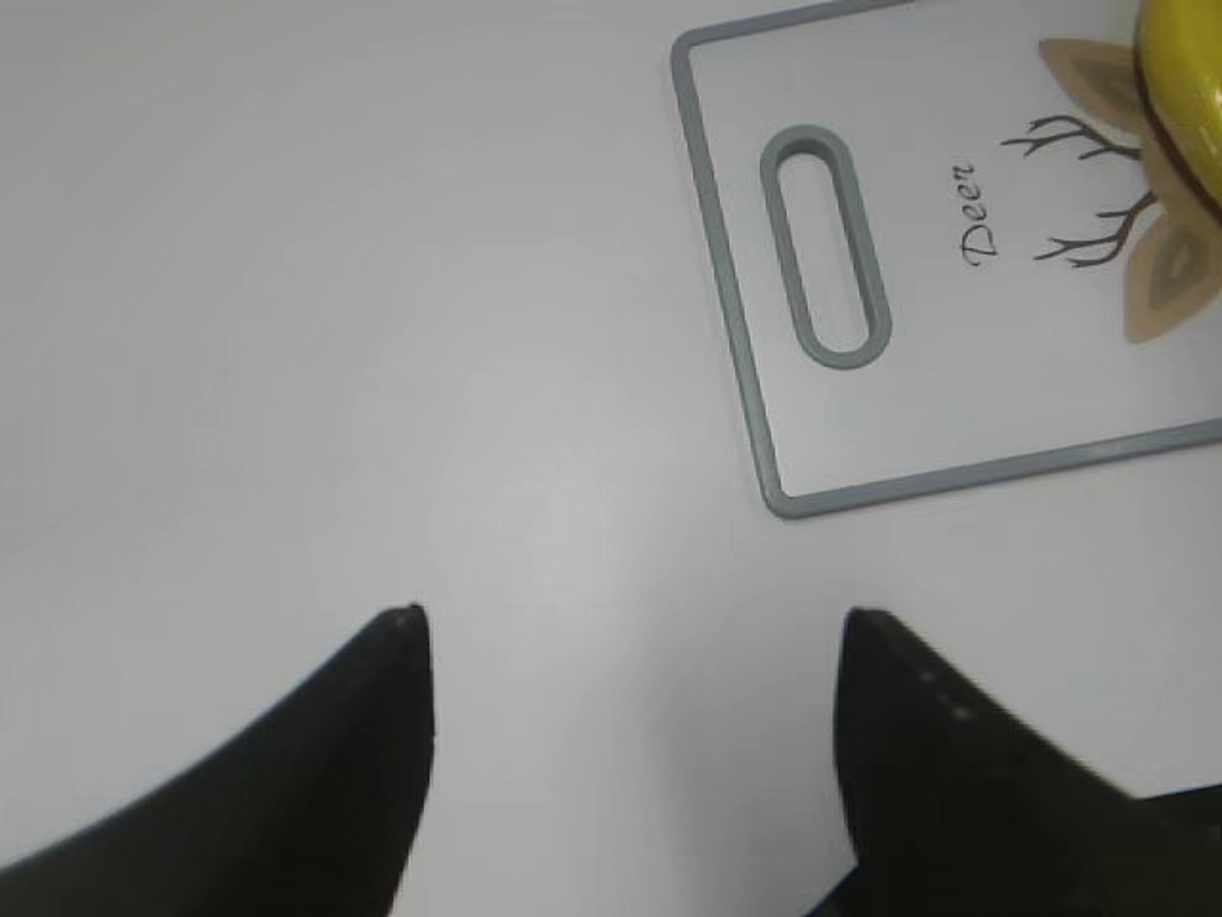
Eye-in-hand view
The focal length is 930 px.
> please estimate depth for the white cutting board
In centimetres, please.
39.6
